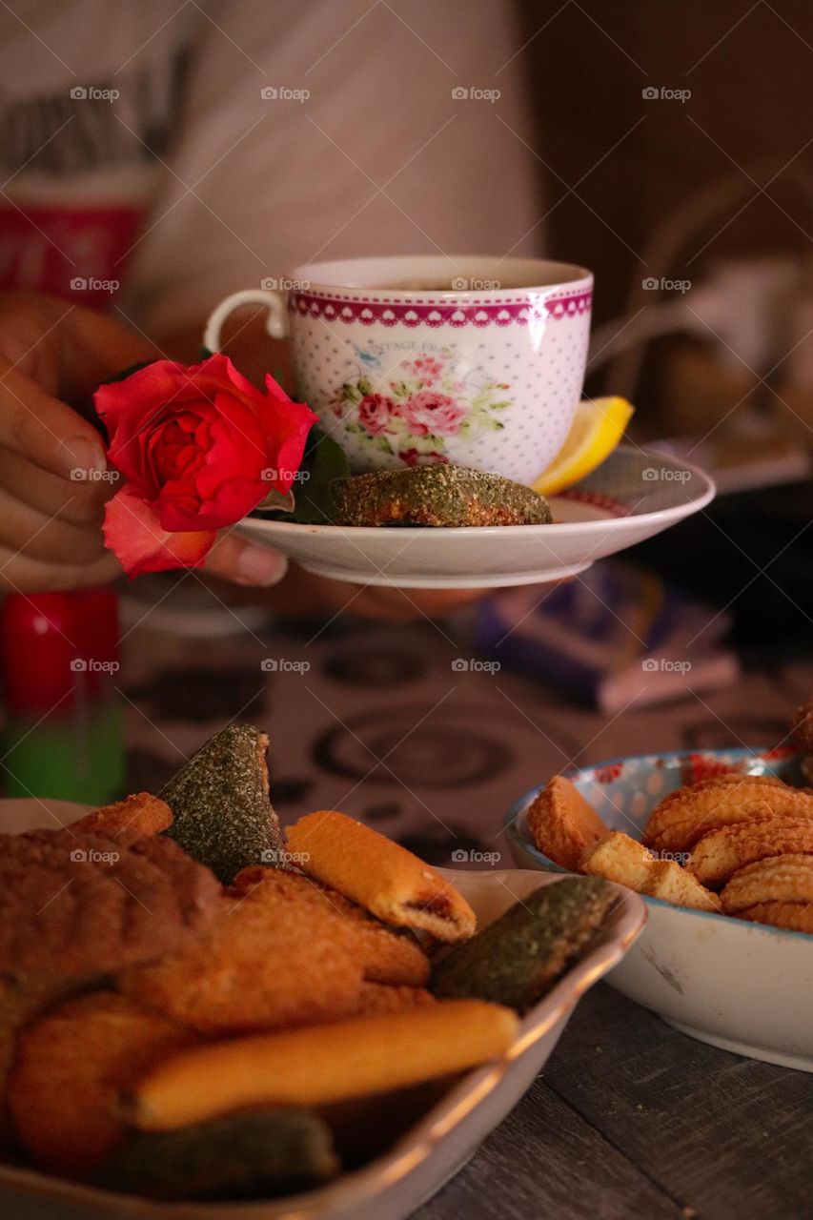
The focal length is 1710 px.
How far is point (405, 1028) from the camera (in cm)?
35.4
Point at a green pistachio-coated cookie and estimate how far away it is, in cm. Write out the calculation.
Pixel: (226, 1159)
Edges: (94, 1176), (331, 1147)
Size in the image = sqrt((331 - 94)^2 + (1176 - 1147)^2) = 239 px
Physical size: about 4.7 cm
Depth = focal length * physical size / size in the image = 1710 * 4.7 / 239 = 33.6 cm
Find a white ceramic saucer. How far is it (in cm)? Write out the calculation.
Pixel: (505, 548)
Edges: (249, 537), (711, 497)
Size in the image = sqrt((711 - 249)^2 + (537 - 497)^2) = 464 px
Physical size: about 12.9 cm
Depth = focal length * physical size / size in the image = 1710 * 12.9 / 464 = 47.5 cm
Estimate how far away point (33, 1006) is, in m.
0.37
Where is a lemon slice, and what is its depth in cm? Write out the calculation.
Pixel: (586, 442)
Edges: (543, 495), (622, 397)
Size in the image = sqrt((622 - 543)^2 + (495 - 397)^2) = 126 px
Physical size: about 4.0 cm
Depth = focal length * physical size / size in the image = 1710 * 4.0 / 126 = 54.3 cm
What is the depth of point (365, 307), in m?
0.48
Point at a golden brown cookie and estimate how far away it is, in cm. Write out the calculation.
Pixel: (325, 1062)
Edges: (131, 1106), (516, 1025)
Size in the image = sqrt((516 - 131)^2 + (1106 - 1025)^2) = 393 px
Physical size: about 8.0 cm
Depth = focal length * physical size / size in the image = 1710 * 8.0 / 393 = 34.8 cm
